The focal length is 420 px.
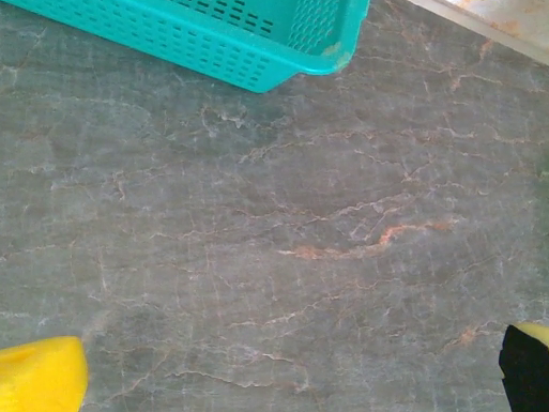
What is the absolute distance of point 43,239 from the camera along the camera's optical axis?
295 mm

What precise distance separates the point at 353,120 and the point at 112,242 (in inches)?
9.29

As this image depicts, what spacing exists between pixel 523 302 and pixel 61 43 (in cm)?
46.9

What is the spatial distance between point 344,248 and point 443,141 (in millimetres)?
163

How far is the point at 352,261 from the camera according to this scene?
1.172ft

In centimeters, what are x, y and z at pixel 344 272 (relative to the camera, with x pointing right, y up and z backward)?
(5.8, -5.5, -35.2)

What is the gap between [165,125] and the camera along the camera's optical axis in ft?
1.116

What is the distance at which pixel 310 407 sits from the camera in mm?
317

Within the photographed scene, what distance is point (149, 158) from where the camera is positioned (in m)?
0.330

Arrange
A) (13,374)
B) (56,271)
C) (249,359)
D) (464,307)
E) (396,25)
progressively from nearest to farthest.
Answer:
(13,374)
(56,271)
(249,359)
(464,307)
(396,25)

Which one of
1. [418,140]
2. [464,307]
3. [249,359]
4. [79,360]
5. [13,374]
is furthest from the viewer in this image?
[418,140]

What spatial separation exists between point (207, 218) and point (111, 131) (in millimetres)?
100

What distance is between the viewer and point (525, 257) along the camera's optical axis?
412 millimetres

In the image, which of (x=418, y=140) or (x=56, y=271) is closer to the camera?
(x=56, y=271)

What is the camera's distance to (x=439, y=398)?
1.141 feet

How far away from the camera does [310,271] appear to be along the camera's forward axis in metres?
0.344

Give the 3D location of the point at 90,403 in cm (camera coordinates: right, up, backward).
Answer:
(-11.9, -12.8, -27.9)

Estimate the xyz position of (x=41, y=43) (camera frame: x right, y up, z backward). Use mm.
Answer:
(-183, 128, -328)

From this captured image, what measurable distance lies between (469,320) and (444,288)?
1.42 inches

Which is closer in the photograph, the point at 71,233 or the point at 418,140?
the point at 71,233

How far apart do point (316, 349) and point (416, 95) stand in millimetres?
269

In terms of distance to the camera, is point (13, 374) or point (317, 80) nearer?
point (13, 374)

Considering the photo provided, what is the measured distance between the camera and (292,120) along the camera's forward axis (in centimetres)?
37.5
